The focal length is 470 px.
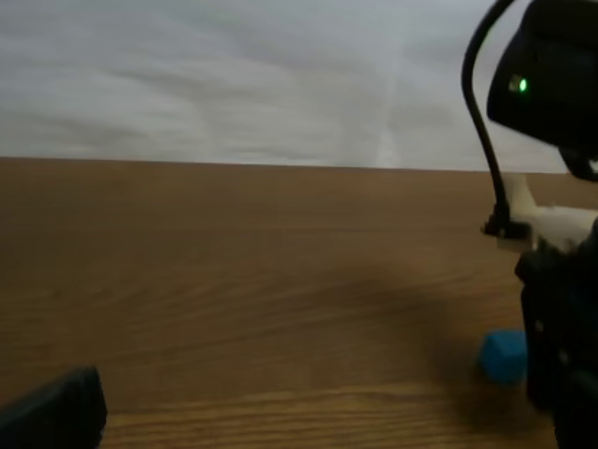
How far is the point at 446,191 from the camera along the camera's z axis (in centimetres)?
63.6

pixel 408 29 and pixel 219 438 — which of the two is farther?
pixel 408 29

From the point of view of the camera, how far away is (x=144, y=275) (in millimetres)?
415

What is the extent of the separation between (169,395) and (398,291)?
0.717ft

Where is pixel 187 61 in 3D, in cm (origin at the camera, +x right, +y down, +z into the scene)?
(-13.1, -19.4, 56.9)

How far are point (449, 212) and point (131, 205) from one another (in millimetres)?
373

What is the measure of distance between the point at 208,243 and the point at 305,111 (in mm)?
249

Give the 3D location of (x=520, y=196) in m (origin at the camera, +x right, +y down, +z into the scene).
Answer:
(0.148, -0.018, 0.306)

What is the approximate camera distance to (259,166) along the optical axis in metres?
0.643

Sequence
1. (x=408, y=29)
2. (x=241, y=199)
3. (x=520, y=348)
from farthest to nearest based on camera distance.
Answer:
(x=408, y=29) → (x=241, y=199) → (x=520, y=348)

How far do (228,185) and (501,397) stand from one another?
385mm

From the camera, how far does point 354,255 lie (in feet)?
1.561

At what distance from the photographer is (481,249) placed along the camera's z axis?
0.510 meters

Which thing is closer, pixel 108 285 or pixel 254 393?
pixel 254 393

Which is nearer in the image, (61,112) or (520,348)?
(520,348)

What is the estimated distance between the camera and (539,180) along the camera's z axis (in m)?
0.706

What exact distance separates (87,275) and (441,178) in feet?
1.588

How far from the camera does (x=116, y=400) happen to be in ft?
0.991

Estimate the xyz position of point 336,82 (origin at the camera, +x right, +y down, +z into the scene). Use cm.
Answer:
(4.9, -18.4, 60.9)

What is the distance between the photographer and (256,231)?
494mm

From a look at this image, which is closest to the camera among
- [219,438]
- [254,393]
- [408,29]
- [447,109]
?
[219,438]

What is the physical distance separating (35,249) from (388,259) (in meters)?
0.329

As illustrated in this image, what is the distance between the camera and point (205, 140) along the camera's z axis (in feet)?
2.042
